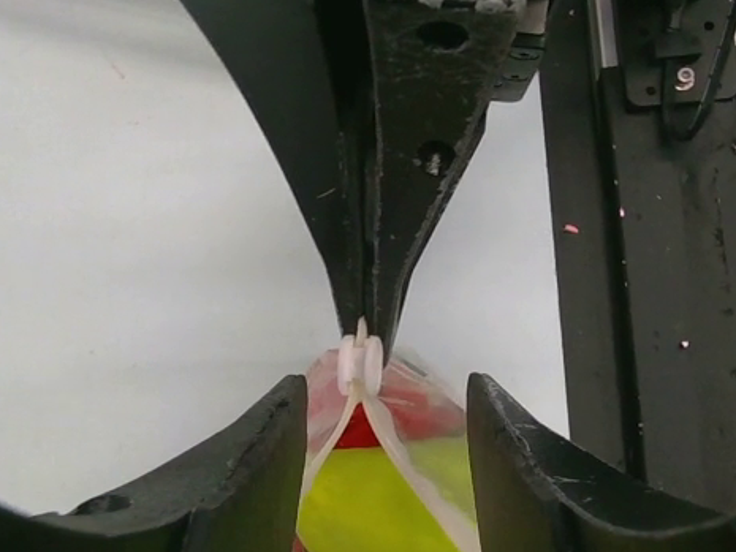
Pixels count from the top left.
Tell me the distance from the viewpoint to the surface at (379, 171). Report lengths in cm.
Looks like 12.6cm.
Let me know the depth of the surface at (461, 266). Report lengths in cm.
I'd estimate 40.2cm.
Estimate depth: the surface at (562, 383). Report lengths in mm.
The surface at (562, 383) sits about 378mm away.
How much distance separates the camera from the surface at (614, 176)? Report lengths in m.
Close to 0.396m.
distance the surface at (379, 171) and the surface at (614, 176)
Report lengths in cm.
31.5cm or so.
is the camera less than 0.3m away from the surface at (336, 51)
Yes
